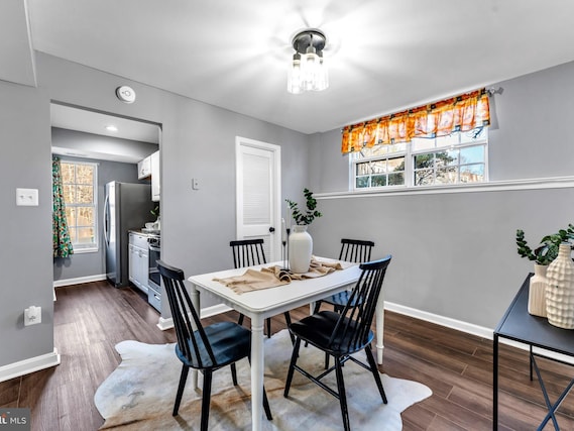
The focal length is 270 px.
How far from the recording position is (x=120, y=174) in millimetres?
4789

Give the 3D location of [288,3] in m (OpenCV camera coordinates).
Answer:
(0.00, -1.24, 1.58)

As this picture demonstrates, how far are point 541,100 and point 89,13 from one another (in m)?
3.44

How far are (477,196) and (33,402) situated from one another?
3.79 metres

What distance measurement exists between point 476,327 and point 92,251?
5.52 m

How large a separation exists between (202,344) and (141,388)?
709 millimetres

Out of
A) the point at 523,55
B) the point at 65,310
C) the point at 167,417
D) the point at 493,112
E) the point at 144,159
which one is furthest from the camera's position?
the point at 144,159

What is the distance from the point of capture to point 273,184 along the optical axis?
3775mm

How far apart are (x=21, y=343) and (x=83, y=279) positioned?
9.42ft

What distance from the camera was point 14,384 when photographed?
6.02 feet

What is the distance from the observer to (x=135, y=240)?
3.88 metres

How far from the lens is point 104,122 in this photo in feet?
11.8

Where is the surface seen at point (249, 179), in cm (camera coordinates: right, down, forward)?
(-49, -47, 349)

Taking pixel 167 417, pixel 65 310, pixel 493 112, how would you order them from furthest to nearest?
pixel 65 310, pixel 493 112, pixel 167 417

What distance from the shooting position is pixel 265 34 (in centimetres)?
185

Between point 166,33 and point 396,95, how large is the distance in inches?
85.7

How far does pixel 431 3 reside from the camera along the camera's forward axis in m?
1.59

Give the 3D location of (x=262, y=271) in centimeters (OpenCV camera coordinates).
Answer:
(-18, 41, 198)

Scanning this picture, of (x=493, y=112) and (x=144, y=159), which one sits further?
(x=144, y=159)

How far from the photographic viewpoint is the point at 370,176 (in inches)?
141

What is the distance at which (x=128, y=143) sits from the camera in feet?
14.5

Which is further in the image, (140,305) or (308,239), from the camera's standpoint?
(140,305)

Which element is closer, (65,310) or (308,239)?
(308,239)
